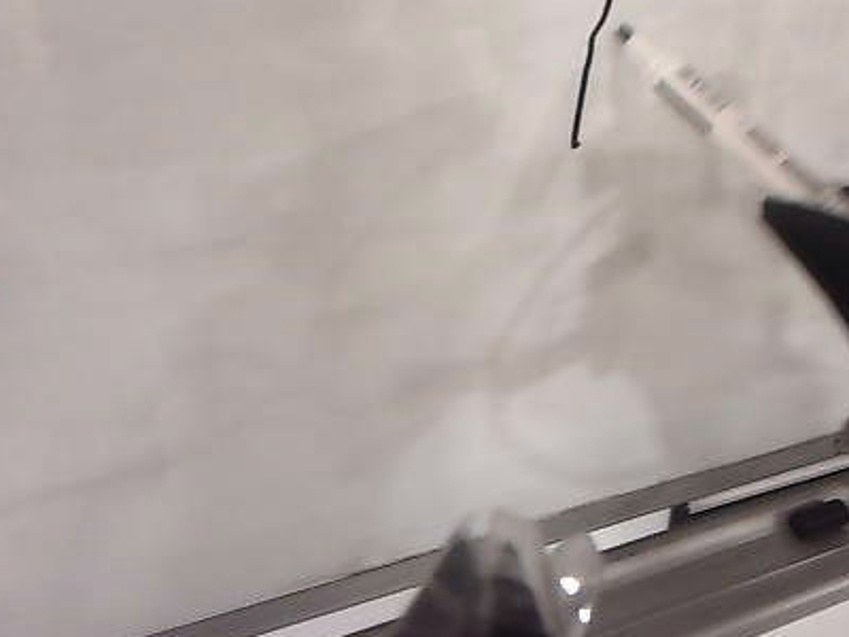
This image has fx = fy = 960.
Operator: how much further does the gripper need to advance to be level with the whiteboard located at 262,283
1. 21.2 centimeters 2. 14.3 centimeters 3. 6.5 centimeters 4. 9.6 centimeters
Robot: 2. 14.3 centimeters
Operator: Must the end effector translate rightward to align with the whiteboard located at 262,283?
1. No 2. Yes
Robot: 1. No
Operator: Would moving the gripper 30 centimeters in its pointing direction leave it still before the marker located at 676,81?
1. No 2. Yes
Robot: 1. No
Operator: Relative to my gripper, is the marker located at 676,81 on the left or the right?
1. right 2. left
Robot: 1. right
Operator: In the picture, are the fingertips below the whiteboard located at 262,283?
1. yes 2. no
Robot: 1. yes
